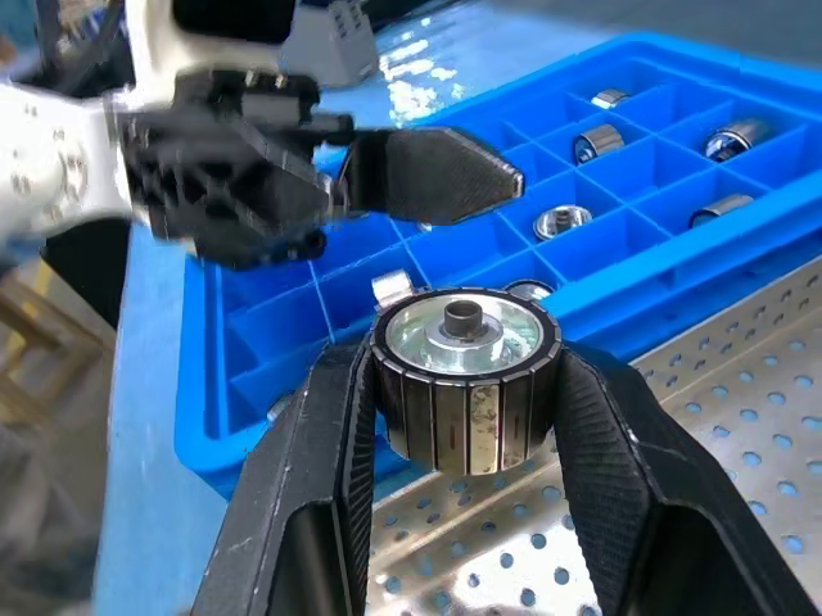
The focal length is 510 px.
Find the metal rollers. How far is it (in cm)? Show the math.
Location: (465, 381)
Endpoints: (376, 383), (552, 383)
Size in the image = 552 - 376 = 176 px
Real size: about 3.0 cm
Depth = focal length * real size / size in the image = 510 * 3.0 / 176 = 8.7 cm
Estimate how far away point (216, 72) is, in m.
0.143
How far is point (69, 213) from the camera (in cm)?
18.8
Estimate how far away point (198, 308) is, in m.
0.255
